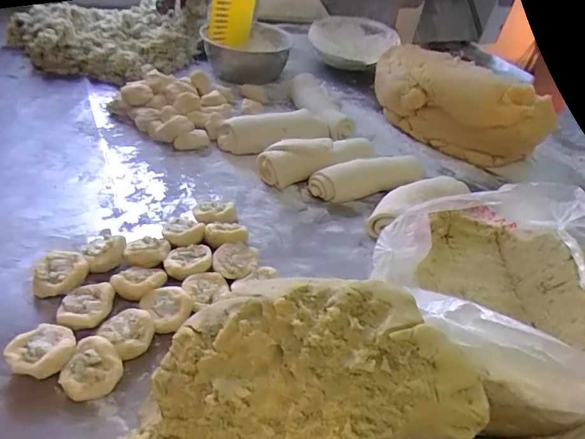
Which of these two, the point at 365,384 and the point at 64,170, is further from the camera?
the point at 64,170

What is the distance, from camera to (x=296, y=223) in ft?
1.913

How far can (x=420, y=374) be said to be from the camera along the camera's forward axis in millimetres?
314

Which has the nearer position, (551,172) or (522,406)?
(522,406)

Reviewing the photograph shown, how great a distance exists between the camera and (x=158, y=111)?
69.3cm

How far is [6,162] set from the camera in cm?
62.0

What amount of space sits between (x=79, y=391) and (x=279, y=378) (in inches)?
7.14

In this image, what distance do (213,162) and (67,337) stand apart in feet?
1.148

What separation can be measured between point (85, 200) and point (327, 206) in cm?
33.8

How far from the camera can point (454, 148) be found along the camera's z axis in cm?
77.0

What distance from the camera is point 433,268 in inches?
18.00

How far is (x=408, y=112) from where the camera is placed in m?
0.779

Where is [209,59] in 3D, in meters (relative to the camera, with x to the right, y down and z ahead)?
(-0.167, -0.323, 0.857)

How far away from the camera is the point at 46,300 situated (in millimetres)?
439

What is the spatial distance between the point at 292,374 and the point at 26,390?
242 mm

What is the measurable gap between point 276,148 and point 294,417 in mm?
407

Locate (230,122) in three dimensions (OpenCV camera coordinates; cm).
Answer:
(-10.1, -15.7, 68.9)

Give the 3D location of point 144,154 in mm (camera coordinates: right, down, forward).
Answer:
(-230, -101, 659)

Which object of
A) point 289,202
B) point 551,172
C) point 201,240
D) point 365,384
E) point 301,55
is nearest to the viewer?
point 365,384

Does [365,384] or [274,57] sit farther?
[274,57]

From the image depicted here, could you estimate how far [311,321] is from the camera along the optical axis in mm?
334

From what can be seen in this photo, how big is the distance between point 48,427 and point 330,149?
49.4 cm

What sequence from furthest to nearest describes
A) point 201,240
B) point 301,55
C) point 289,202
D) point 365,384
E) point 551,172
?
point 301,55
point 551,172
point 289,202
point 201,240
point 365,384
